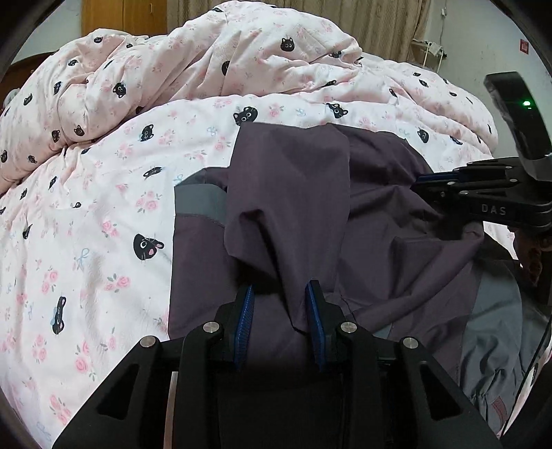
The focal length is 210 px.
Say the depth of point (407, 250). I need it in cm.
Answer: 13.2 centimetres
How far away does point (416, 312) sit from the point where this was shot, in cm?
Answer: 11.2 centimetres
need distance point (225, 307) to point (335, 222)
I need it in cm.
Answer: 7.6 centimetres
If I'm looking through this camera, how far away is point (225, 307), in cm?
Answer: 8.9 centimetres
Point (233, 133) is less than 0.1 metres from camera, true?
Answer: No
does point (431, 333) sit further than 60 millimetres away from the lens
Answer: Yes
